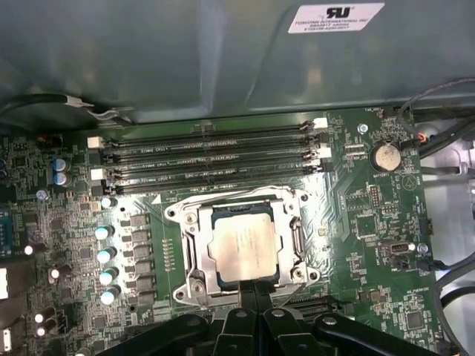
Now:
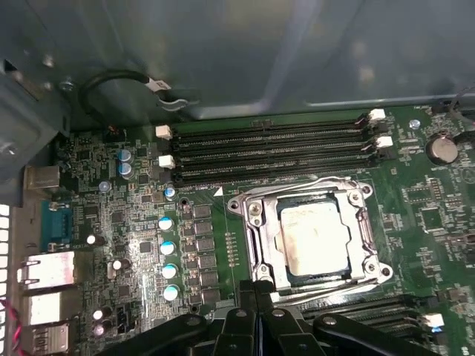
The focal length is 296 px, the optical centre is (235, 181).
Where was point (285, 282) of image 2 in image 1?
[215, 286]
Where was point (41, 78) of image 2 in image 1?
out of view
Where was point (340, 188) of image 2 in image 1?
[278, 197]
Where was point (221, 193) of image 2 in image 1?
[159, 201]
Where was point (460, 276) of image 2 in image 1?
[384, 278]
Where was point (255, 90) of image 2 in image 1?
[190, 100]
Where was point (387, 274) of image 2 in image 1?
[315, 277]
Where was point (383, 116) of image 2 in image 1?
[325, 126]
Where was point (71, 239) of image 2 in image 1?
[12, 246]
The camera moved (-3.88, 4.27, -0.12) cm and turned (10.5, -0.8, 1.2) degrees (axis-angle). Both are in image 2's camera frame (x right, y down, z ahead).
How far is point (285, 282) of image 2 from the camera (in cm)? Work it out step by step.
In image 1: (215, 286)
Lens distortion: small
Without the rotation = (215, 286) rotated by (-10.5, 0.8, -1.2) degrees = (221, 352)
Parallax in y = 352 − 282 = 70 px
Pixels from centre = 352 − 181 = 171 px
Depth = (focal length × move down − pixels from centre × move ahead) / parallax = (296 × 4.27 − 171 × (-0.12)) / 70 = (1263.92 − (-20.52)) / 70 = 1284.44 / 70 = 18.3 cm
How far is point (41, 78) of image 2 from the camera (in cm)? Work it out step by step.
In image 1: out of view, so can't triangulate
Depth by eye ≈ 13.4 cm
